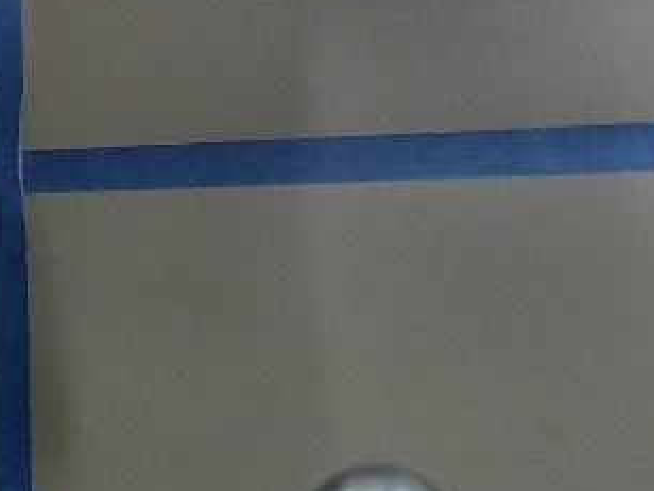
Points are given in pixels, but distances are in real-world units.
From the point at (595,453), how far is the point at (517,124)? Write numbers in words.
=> seven centimetres
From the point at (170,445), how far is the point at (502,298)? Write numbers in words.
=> eight centimetres
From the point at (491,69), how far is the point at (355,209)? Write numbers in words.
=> four centimetres
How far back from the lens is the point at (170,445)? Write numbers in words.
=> twenty-one centimetres
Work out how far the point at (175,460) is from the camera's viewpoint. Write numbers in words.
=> twenty-one centimetres
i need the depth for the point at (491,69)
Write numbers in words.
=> twenty centimetres
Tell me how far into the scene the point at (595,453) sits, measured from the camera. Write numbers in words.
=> twenty centimetres
